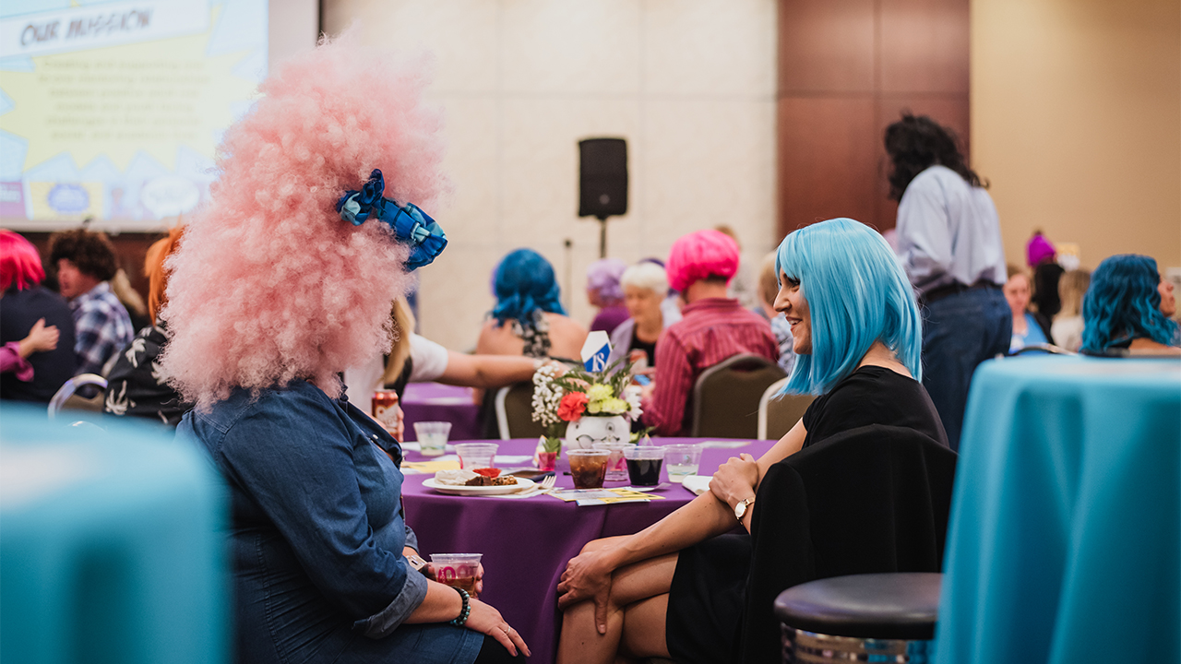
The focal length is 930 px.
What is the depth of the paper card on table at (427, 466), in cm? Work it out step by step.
Edge pixels: (401, 468), (460, 465)
Actual span ≈ 16.2 cm
Span in pixels = sqrt((460 - 401)^2 + (468 - 465)^2) = 59 px
Depth = focal length * actual span / span in pixels = 930 * 16.2 / 59 = 255.4 cm
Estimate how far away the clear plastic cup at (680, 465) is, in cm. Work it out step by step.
Edge pixels: (680, 443), (680, 482)
Actual span ≈ 10.0 cm
Span in pixels = 482 - 443 = 39 px
Depth = focal length * actual span / span in pixels = 930 * 10.0 / 39 = 238.5 cm
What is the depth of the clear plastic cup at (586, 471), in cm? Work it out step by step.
Edge pixels: (567, 452), (610, 452)
Actual span ≈ 10.2 cm
Span in pixels = 610 - 567 = 43 px
Depth = focal length * actual span / span in pixels = 930 * 10.2 / 43 = 220.6 cm
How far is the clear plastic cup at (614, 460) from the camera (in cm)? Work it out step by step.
Edge pixels: (591, 444), (633, 444)
Actual span ≈ 10.6 cm
Span in pixels = 633 - 591 = 42 px
Depth = focal length * actual span / span in pixels = 930 * 10.6 / 42 = 234.7 cm
